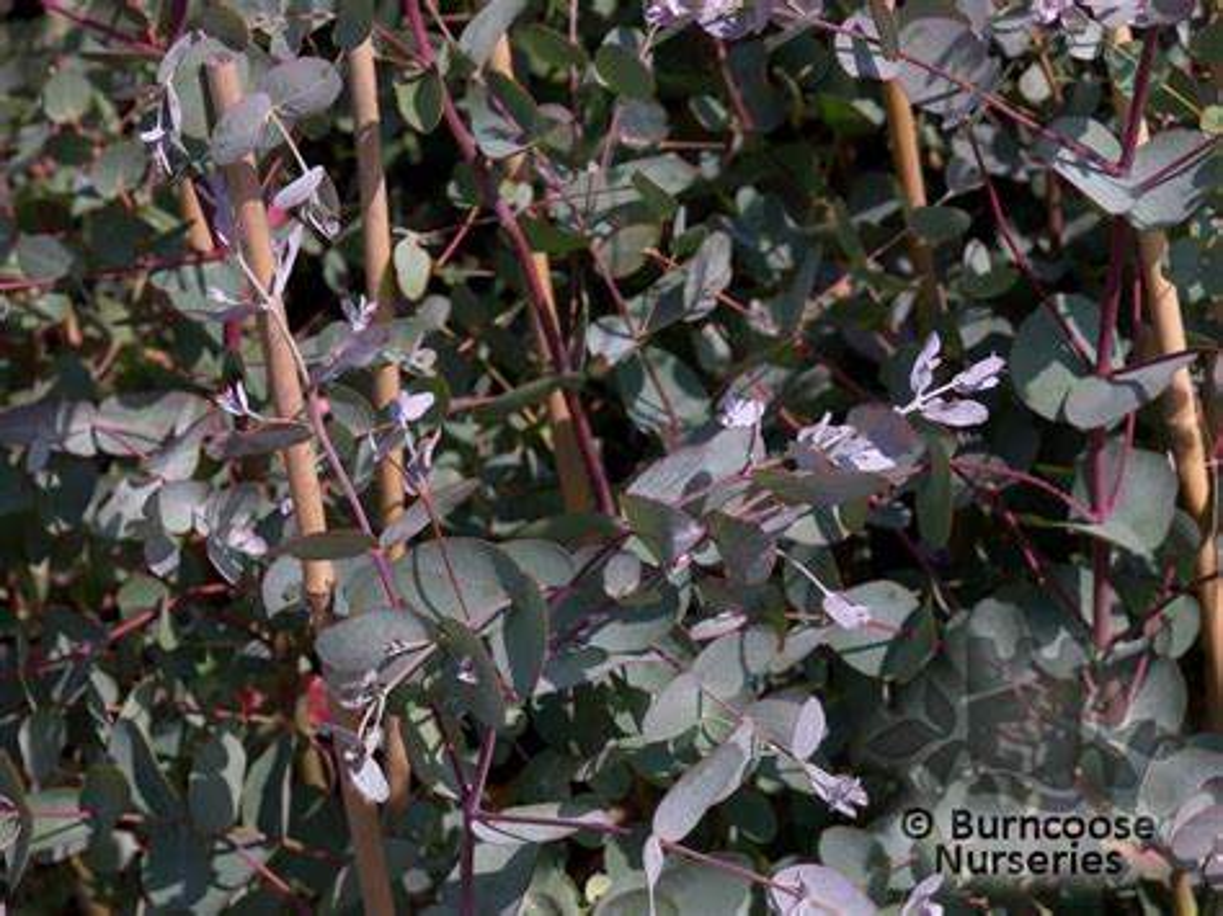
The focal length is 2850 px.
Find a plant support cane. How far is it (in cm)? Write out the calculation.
Position in the image: (388, 310)
Endpoints: (365, 39), (403, 806)
Span in pixels = sqrt((403 - 365)^2 + (806 - 39)^2) = 768 px
Actual span ≈ 27.0 cm
Depth = focal length * actual span / span in pixels = 2850 * 27.0 / 768 = 100.2 cm
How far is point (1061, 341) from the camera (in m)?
0.98
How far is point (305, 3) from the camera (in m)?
0.93
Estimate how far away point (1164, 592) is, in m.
1.01
